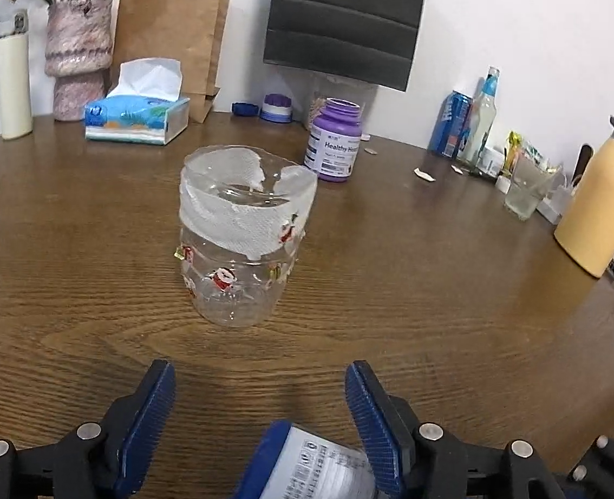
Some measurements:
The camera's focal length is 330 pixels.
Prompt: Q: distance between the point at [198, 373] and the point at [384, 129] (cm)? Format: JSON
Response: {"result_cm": 70.1}

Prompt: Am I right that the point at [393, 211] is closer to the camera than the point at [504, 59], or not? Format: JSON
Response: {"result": true}

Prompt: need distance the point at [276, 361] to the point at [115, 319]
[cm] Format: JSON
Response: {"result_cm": 10.2}

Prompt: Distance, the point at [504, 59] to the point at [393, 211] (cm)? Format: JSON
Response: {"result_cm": 65.0}

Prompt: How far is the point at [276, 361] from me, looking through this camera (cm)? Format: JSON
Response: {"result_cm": 18.5}

